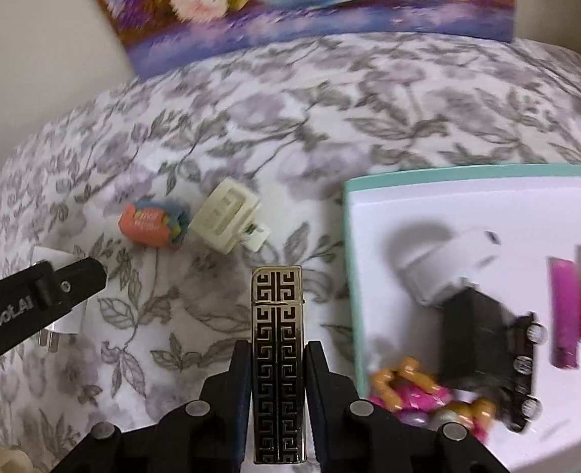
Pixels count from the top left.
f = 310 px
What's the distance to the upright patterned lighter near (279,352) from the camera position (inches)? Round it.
4
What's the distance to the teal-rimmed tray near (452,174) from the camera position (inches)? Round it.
8
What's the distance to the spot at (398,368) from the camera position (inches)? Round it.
6
